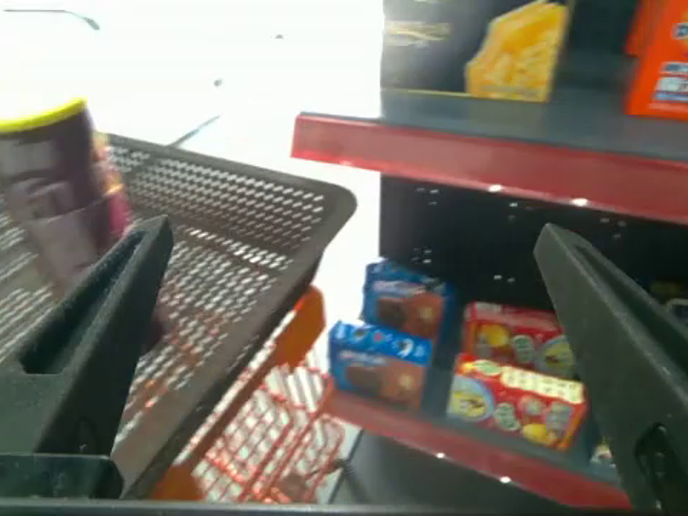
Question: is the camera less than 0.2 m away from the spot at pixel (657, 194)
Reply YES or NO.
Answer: NO

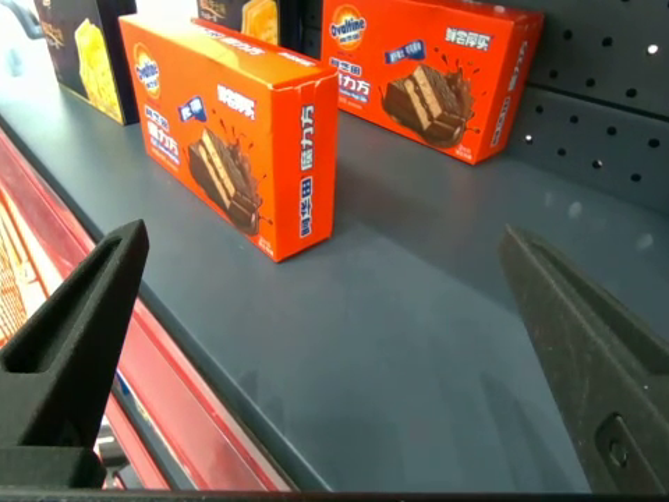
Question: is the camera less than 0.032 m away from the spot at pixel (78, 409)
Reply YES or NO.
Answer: NO

